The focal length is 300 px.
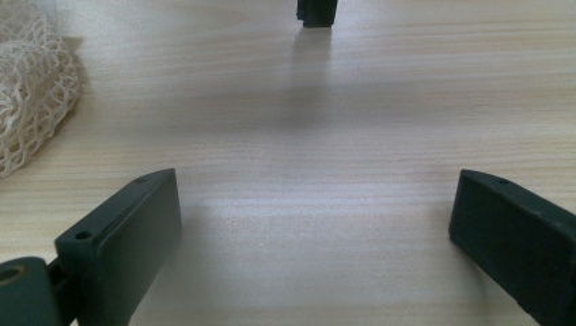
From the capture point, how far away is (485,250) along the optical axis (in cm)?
7.5

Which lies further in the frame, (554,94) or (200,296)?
(554,94)

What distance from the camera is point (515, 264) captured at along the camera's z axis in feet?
0.222

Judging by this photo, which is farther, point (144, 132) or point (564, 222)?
point (144, 132)

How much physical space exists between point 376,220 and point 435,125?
0.048 metres

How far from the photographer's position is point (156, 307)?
0.087 metres

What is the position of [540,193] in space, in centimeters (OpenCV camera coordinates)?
(9.0, 1.1, 10.4)

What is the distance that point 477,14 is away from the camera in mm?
148

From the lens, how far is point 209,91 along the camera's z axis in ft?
0.406

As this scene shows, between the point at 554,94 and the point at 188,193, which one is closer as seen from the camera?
the point at 188,193

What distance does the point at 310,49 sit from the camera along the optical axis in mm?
136

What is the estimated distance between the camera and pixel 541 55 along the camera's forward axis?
0.443ft

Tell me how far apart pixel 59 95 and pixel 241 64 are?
0.239 feet

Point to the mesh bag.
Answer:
(31, 82)

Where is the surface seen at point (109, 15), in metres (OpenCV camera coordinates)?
(-0.089, -0.074, 0.146)

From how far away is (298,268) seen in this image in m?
0.092

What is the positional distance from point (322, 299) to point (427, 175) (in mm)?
57

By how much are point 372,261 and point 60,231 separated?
10.2 cm
